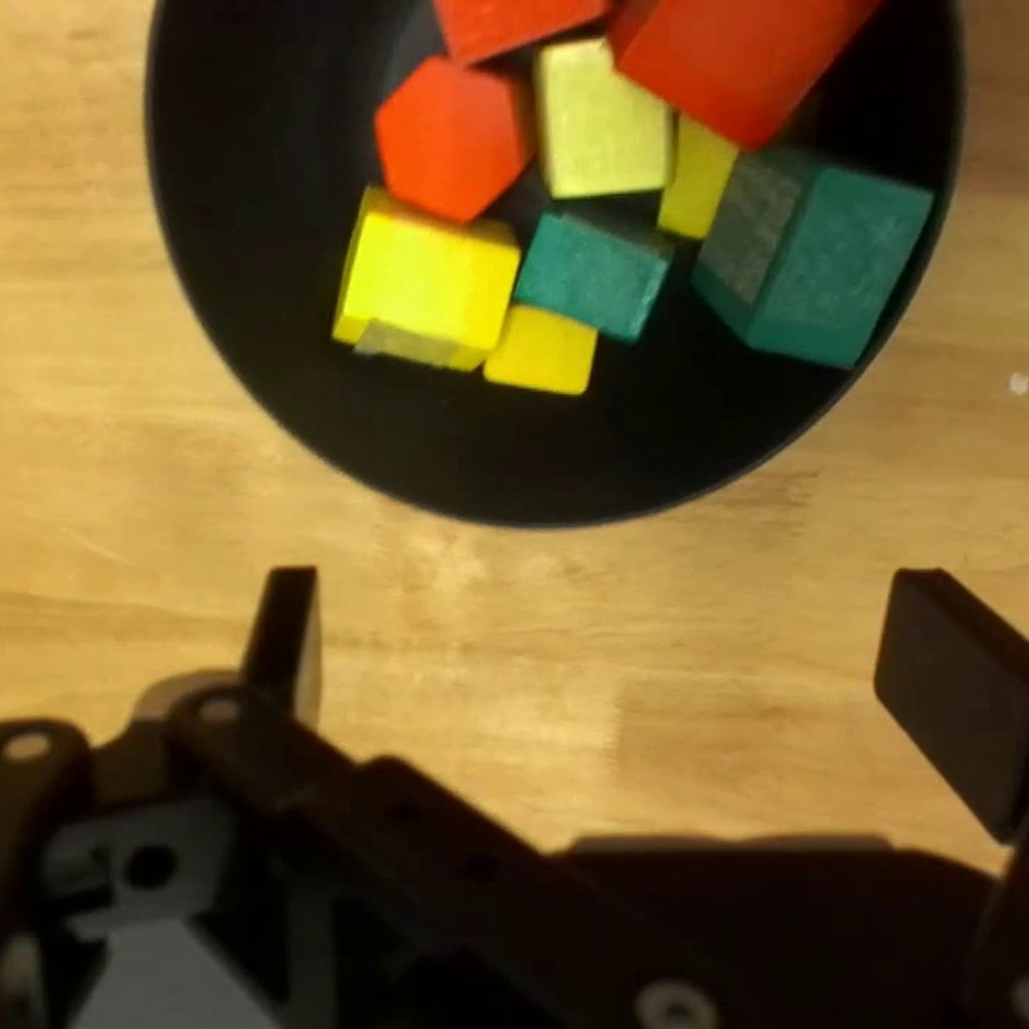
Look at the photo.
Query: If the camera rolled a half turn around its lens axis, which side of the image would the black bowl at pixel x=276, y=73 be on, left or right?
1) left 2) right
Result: 2
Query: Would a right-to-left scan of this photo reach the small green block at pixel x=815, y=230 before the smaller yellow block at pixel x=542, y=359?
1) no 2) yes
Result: 2
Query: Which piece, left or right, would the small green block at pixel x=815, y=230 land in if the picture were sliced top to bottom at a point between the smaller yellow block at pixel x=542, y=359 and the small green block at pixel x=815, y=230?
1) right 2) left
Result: 1
